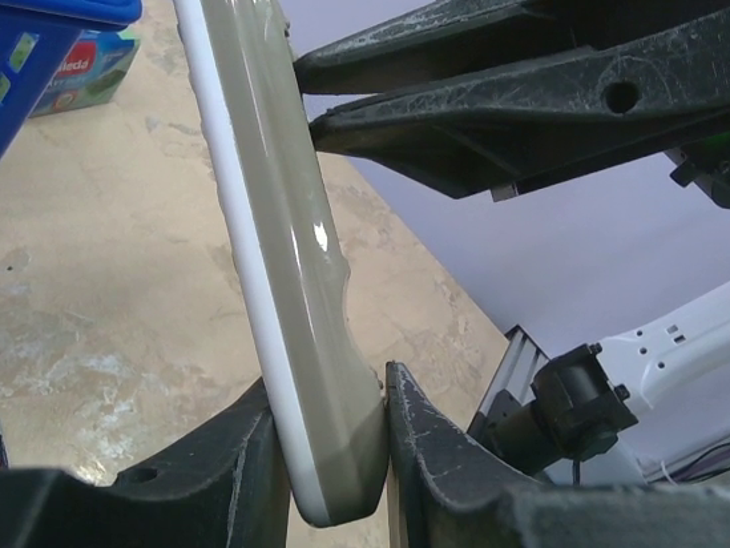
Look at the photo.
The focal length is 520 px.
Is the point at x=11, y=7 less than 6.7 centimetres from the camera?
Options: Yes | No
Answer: No
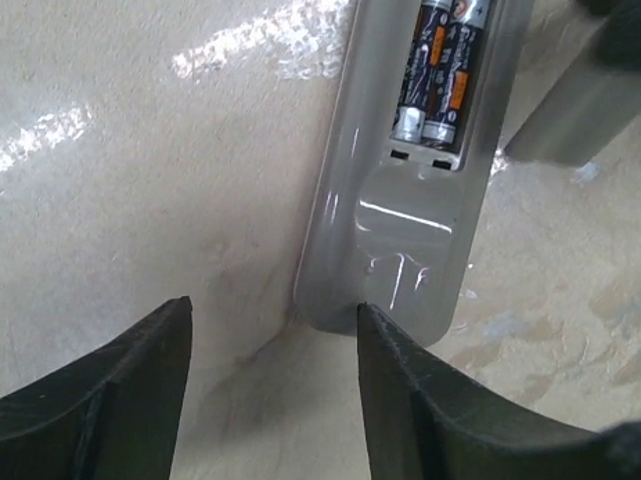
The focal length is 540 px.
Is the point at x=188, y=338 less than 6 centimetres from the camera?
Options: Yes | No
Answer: No
